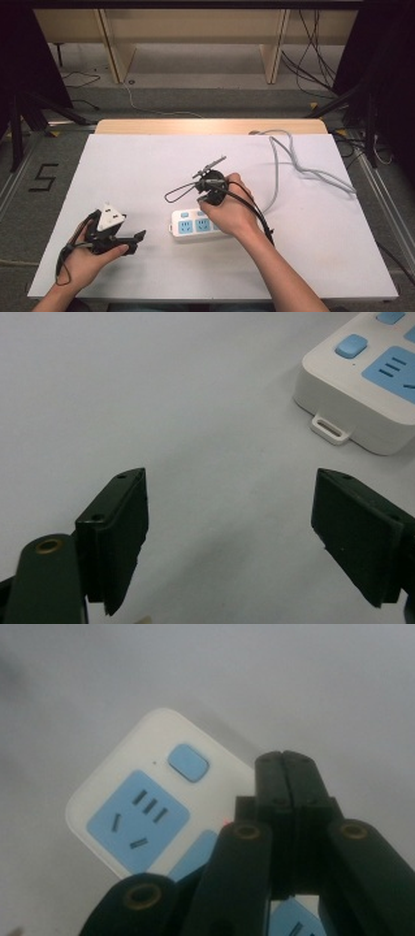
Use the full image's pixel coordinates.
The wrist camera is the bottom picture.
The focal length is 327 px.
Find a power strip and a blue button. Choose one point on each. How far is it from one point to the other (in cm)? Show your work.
Power strip: pixel (138, 807), depth ~ 14.2 cm
Blue button: pixel (187, 761), depth ~ 14.6 cm
Difference across the image ~ 2.9 cm
Depth difference = 14.6 - 14.2 = 0.4 cm
Distance = sqrt(difference across the image**2 + depth difference**2) = sqrt(2.9**2 + 0.4**2) = 2.9 cm
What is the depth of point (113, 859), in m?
0.137
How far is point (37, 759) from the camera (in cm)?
18.1
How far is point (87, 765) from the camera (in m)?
0.179
